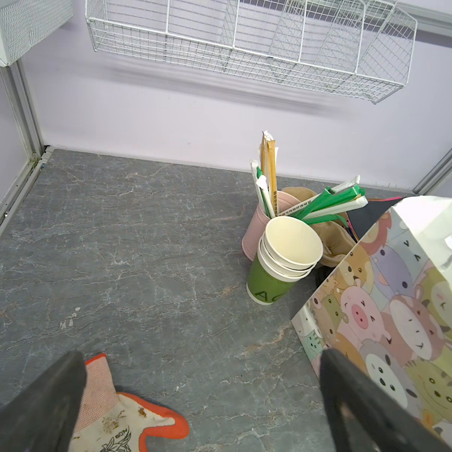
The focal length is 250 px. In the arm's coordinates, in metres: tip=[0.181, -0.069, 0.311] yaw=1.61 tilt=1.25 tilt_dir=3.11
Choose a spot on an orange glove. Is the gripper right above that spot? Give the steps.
Orange glove: pixel (129, 415)
Where the gripper would land: (148, 451)
Gap right in the picture ≈ -0.029 m
Gap up in the picture ≈ 0.029 m
Picture right, in the arm's axes = (cos(yaw), sin(yaw)) = (cos(1.61), sin(1.61)) = (-0.039, 0.999)
Picture up, in the arm's axes = (-sin(yaw), cos(yaw)) = (-0.999, -0.039)
Move = gap right × picture right + gap up × picture up = -0.029 × (-0.039, 0.999) + 0.029 × (-0.999, -0.039) = (-0.028, -0.030) m
Goal = tip + move = (0.181, -0.069) + (-0.028, -0.030) = (0.153, -0.099) m
Length of the move = √((-0.028)² + (-0.030)²) = 0.041 m
Lined up (within 0.02 m)? 0.041 ≥ 0.02, so no
